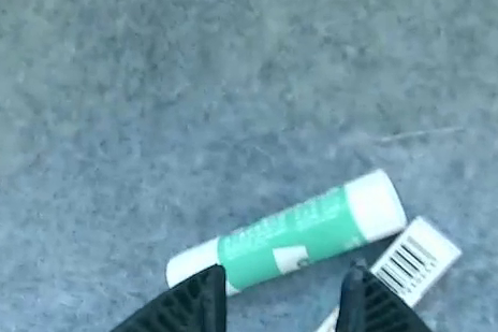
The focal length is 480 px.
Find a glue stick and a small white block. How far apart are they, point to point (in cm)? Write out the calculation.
Glue stick: at (284, 233), depth ~ 15.3 cm
Small white block: at (416, 258), depth ~ 14.0 cm
Difference in the image plane ~ 3.8 cm
Depth difference = 15.3 - 14.0 = 1.3 cm
Distance = sqrt(difference in the image plane**2 + depth difference**2) = sqrt(3.8**2 + 1.3**2) = 4.0 cm
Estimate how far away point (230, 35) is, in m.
0.176
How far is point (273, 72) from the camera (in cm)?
17.1
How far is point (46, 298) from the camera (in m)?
0.212
